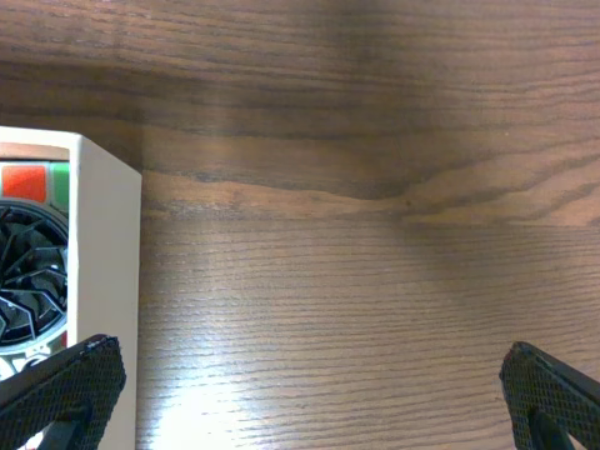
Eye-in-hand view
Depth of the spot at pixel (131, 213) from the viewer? About 19.4 cm
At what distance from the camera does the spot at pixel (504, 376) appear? About 9.5 cm
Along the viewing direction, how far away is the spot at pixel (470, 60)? About 26.1 cm
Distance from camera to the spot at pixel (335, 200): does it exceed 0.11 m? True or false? True
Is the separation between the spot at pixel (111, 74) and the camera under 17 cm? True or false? False
